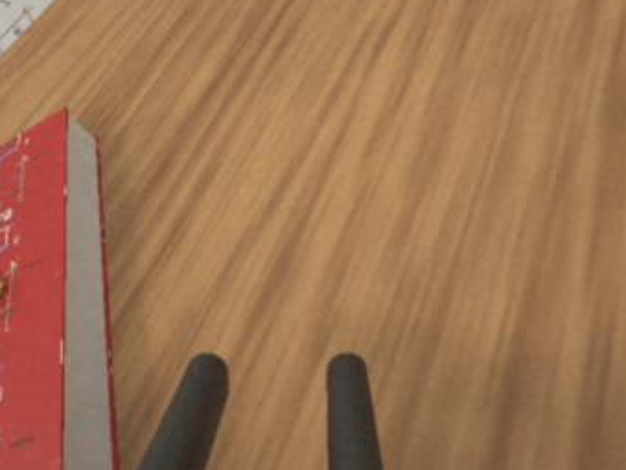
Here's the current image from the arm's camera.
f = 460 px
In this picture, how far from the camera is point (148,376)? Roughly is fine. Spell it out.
one hundred fifty-one millimetres
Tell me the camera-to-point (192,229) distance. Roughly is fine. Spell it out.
one hundred seventy-eight millimetres
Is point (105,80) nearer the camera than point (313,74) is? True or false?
false
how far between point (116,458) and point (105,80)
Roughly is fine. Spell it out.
two hundred eleven millimetres
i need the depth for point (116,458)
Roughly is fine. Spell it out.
one hundred forty millimetres
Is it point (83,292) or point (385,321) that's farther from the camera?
point (83,292)
